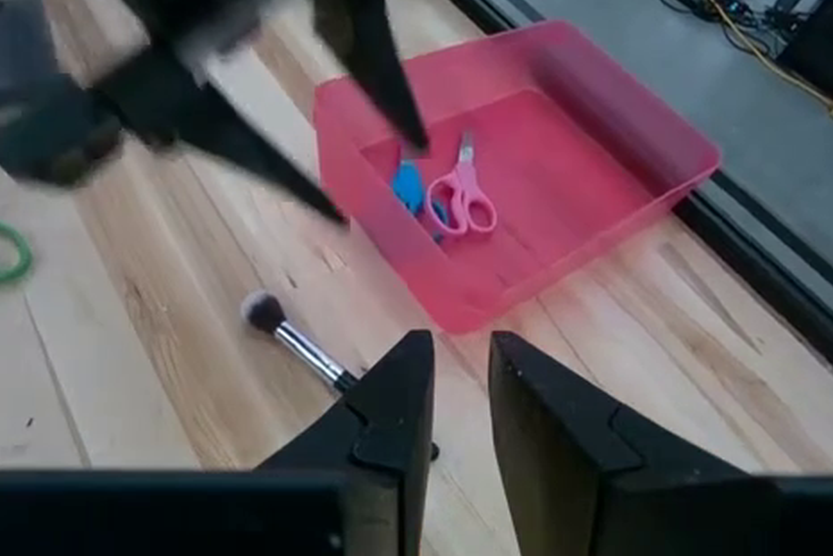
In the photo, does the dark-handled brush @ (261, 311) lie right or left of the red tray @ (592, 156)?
left
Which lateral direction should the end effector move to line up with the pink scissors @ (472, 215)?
right
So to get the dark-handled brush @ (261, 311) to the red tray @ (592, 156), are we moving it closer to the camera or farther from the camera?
farther
